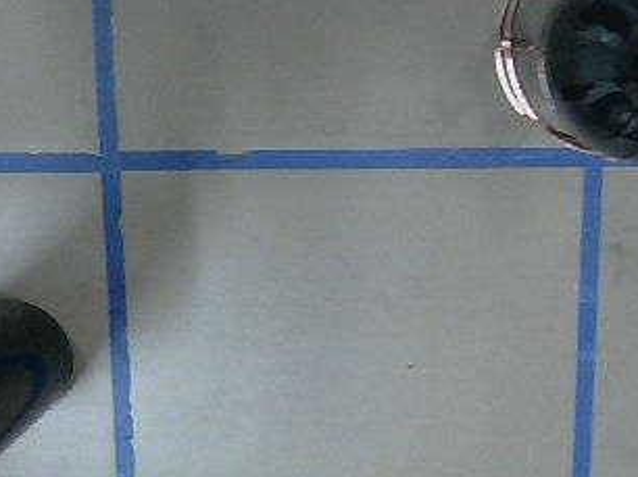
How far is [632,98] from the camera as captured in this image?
0.978 feet

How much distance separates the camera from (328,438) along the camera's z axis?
51.5 cm

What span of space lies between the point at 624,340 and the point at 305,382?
168 mm

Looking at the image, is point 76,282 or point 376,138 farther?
point 76,282

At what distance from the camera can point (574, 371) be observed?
19.37 inches

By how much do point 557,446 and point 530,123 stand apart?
0.17 meters

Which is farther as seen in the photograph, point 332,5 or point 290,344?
point 290,344

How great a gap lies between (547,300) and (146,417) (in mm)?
220

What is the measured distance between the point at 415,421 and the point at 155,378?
0.456ft

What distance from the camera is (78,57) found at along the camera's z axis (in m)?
0.49

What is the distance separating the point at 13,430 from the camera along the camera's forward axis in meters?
0.45

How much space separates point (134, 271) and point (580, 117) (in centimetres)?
27.4

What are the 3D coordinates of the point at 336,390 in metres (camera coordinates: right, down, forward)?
(0.010, 0.080, 0.510)

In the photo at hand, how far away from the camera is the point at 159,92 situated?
0.49 m

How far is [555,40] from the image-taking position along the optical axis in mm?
313

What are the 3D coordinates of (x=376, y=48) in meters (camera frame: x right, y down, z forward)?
(0.028, -0.094, 0.475)

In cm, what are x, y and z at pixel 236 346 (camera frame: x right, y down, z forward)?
(-4.2, 5.7, 51.2)

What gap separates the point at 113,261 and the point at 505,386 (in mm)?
213

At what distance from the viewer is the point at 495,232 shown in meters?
0.48

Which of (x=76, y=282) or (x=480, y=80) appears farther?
(x=76, y=282)

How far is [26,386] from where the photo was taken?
469 mm
